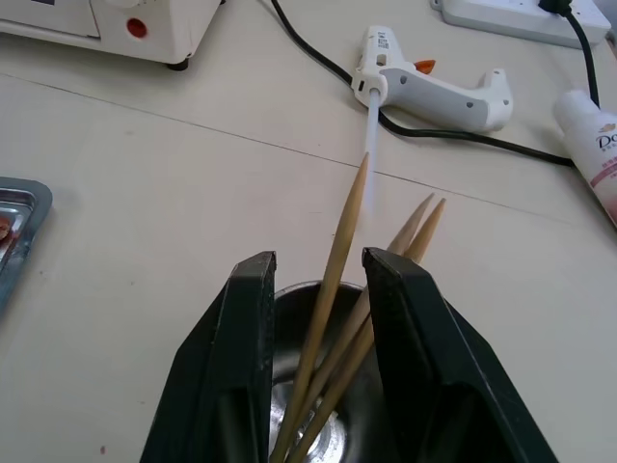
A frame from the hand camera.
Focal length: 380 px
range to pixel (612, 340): 0.244 m
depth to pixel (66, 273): 0.210 m
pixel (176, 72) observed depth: 0.332 m
